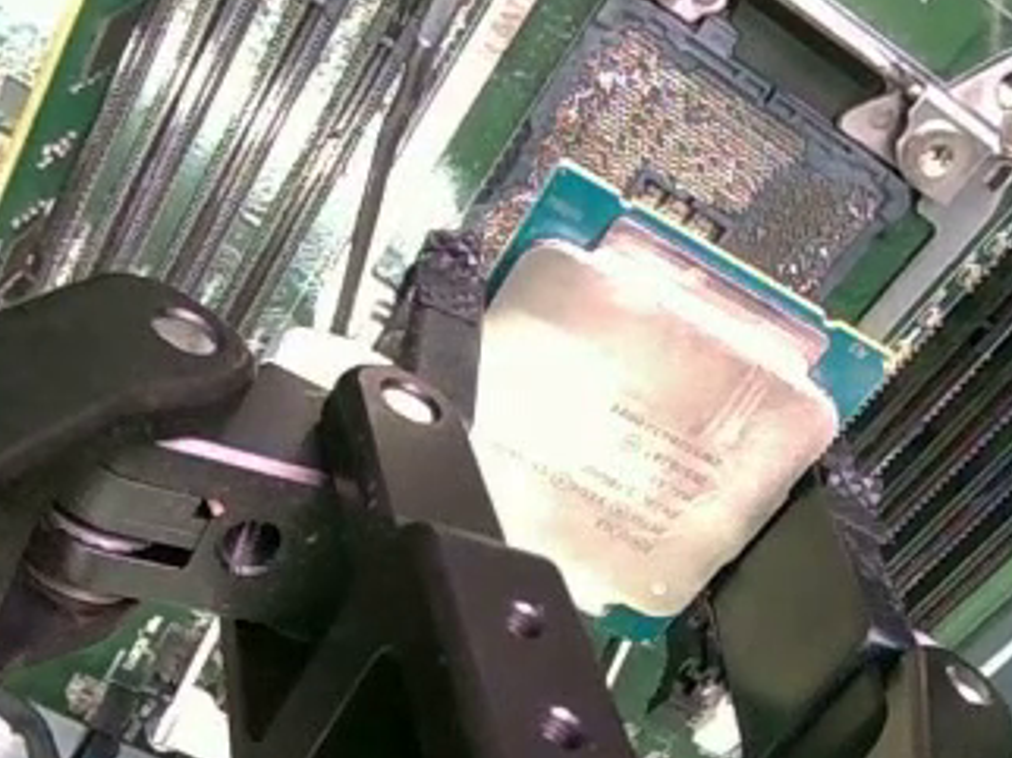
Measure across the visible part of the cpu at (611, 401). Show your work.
True size: about 4.2 cm
Edges: (483, 320), (777, 507)
Size in pixels = sqrt((777 - 483)^2 + (507 - 320)^2) = 348 px
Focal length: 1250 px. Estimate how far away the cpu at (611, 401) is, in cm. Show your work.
Distance from the camera = focal length * true size / size in pixels = 1250 * 4.2 / 348 = 15.1 cm
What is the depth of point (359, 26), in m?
0.167
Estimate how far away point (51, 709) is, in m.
0.243
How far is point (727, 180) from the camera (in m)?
0.175
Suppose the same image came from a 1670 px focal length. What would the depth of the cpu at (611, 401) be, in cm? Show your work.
Distance from the camera = focal length * true size / size in pixels = 1670 * 4.2 / 348 = 20.2 cm
